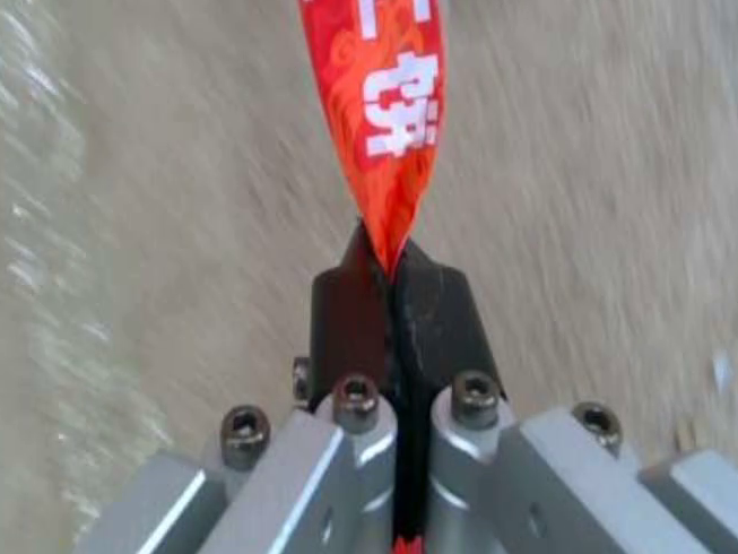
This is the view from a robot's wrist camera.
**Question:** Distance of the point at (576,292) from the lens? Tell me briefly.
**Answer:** 26.6 centimeters.

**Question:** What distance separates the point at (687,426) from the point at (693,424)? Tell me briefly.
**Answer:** 0.3 centimeters or so.

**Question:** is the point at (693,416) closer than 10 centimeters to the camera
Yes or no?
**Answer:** no

